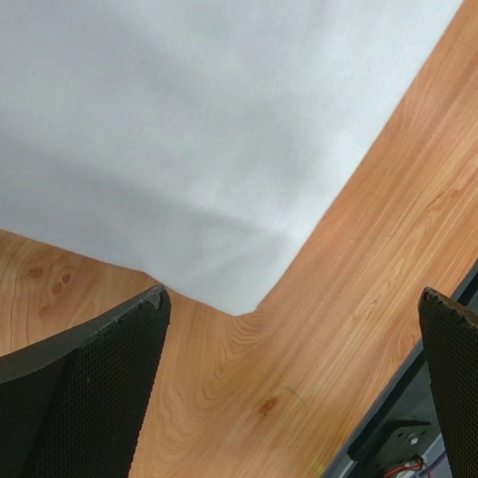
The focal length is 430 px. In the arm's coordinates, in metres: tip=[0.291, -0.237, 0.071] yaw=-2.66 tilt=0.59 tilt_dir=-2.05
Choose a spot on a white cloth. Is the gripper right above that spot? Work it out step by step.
White cloth: pixel (145, 130)
Spot straight below the gripper: (243, 239)
Gap right in the picture ~ -0.032 m
Gap up in the picture ~ 0.049 m
Picture right, in the arm's axes = (cos(yaw), sin(yaw)) = (cos(-2.66), sin(-2.66)) = (-0.886, -0.463)
Picture up, in the arm's axes = (-sin(yaw), cos(yaw)) = (0.463, -0.886)
Move = gap right * picture right + gap up * picture up = -0.032 * (-0.886, -0.463) + 0.049 * (0.463, -0.886) = (0.051, -0.029) m
New position = tip + move = (0.291, -0.237) + (0.051, -0.029) = (0.342, -0.266) m
Length of the move = sqrt(0.051**2 + (-0.029)**2) = 0.059 m
Lined up (within 0.02 m)? 0.059 >= 0.02, so no
